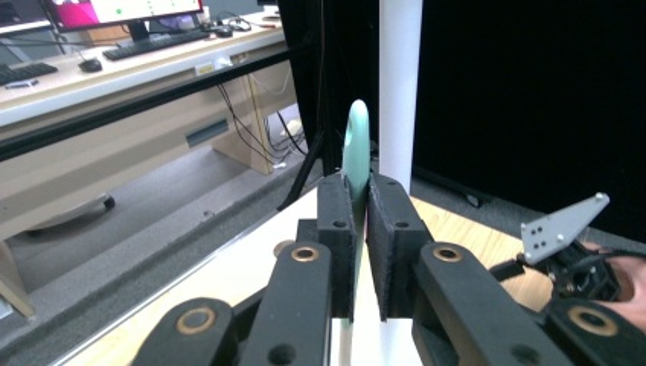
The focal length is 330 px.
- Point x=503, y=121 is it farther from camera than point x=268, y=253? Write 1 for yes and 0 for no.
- 1
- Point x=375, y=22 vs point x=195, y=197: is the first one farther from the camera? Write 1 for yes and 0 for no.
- 0
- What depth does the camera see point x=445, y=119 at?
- 1.37 m
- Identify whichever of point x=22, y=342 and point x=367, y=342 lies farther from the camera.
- point x=22, y=342
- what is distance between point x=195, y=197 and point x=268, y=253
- 1.34 m
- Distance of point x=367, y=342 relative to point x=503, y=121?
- 1.09 m
